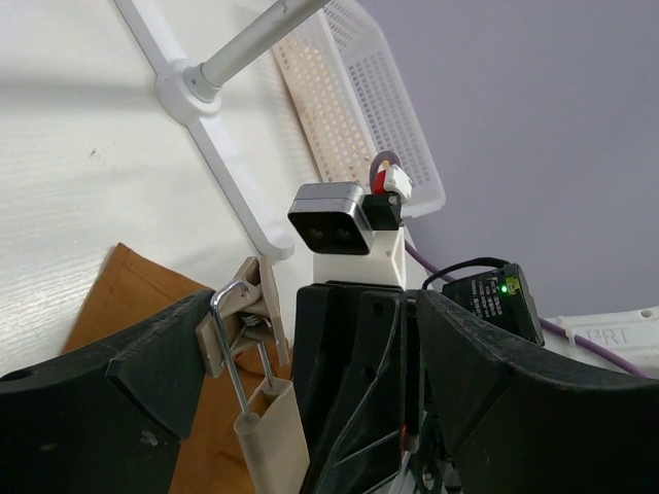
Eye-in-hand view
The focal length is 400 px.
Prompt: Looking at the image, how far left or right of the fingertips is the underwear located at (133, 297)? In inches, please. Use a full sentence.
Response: The lateral move that lines the hand up with the underwear located at (133, 297) is 5.4 in to the left.

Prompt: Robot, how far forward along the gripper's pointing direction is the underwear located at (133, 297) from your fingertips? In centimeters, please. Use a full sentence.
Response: Along where the gripper points, the separation between its tips and the underwear located at (133, 297) is 7.5 cm.

